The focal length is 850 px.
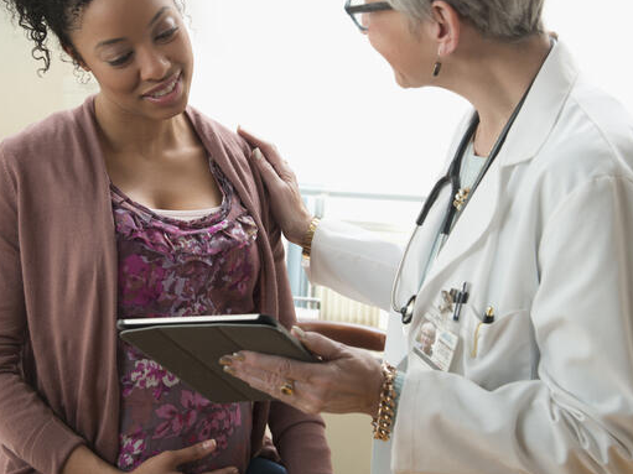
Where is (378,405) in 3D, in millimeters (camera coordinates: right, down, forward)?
(76, 209, 1063)

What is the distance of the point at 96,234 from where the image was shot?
1.19 m

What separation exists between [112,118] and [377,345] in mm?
1135

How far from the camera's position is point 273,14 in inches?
129

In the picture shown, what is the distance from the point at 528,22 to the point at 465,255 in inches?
12.2

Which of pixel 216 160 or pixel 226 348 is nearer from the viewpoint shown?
pixel 226 348

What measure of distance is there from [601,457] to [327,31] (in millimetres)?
2484

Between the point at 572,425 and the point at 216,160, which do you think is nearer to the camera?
the point at 572,425

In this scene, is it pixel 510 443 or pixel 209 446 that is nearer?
pixel 510 443

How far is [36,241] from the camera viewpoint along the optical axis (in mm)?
1207

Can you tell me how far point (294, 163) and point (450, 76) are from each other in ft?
7.00

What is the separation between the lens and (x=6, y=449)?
1.25m

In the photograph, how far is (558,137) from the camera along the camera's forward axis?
1.03 m

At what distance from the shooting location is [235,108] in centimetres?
335

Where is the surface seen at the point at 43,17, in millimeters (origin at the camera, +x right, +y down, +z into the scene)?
(-427, -344, 1300)

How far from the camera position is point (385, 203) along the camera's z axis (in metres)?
3.19

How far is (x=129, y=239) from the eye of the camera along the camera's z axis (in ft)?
4.03

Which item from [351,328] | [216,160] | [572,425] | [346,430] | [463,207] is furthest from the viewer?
[346,430]

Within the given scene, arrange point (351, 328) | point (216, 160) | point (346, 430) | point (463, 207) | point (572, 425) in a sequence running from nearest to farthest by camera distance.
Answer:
point (572, 425) → point (463, 207) → point (216, 160) → point (351, 328) → point (346, 430)

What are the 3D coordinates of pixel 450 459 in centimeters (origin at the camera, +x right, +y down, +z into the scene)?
(16, 26, 102)

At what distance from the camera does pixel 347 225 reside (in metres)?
1.69

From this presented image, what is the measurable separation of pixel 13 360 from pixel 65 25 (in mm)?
514

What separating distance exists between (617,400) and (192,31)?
272cm
